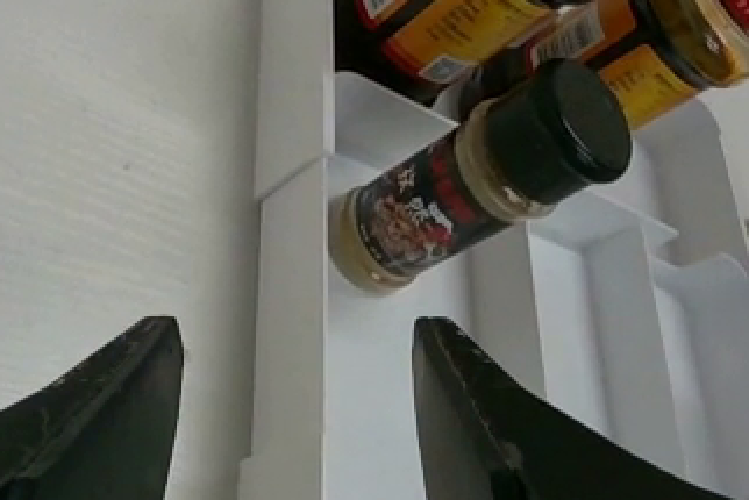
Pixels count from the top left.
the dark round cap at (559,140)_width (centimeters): 4.2
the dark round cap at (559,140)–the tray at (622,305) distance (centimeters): 17.5
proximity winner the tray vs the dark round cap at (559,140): dark round cap
